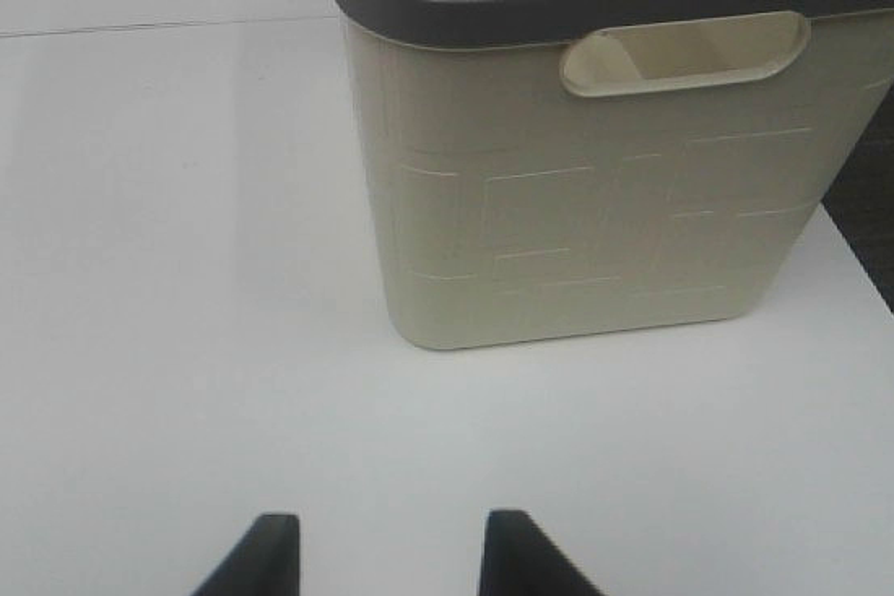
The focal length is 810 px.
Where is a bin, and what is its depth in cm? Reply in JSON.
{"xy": [589, 166], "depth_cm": 33.7}
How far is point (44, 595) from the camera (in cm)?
36.3
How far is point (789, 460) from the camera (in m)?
0.400
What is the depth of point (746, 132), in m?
0.331
